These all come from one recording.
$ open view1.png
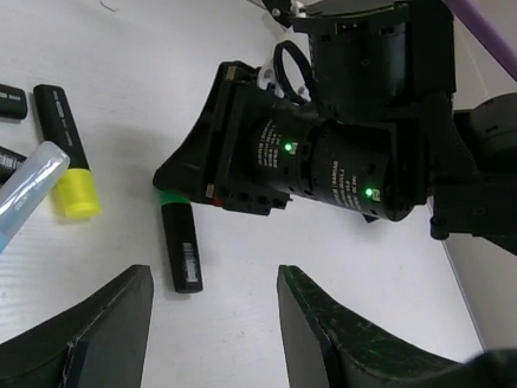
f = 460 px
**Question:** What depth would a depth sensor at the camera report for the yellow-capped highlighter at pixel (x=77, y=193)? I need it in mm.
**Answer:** 312

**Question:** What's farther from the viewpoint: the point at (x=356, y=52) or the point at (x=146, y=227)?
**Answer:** point at (x=146, y=227)

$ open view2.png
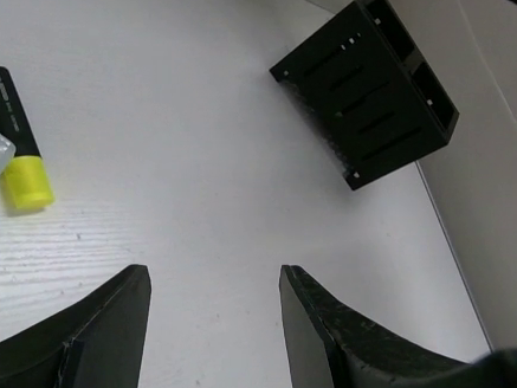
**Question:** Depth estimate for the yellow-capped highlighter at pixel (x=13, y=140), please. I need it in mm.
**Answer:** 296

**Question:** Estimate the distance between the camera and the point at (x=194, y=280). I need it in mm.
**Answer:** 372

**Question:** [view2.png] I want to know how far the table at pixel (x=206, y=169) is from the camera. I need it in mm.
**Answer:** 434

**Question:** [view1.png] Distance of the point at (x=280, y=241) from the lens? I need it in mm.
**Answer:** 476

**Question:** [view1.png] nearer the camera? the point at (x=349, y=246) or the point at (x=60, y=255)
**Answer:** point at (x=60, y=255)

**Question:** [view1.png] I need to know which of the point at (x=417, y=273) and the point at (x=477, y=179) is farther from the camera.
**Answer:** point at (x=417, y=273)

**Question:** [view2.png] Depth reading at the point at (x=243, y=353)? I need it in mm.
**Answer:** 376

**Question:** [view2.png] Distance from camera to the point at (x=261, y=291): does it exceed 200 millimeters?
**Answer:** Yes

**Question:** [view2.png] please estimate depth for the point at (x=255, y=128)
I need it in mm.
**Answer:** 515

